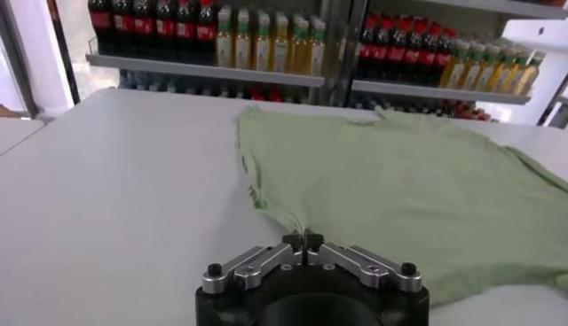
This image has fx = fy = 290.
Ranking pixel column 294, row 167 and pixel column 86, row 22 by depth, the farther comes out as pixel column 86, row 22.
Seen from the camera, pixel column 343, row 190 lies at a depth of 0.42 metres.
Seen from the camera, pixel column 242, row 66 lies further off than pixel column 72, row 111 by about 0.60 metres.
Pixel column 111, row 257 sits 0.28 metres from the camera.
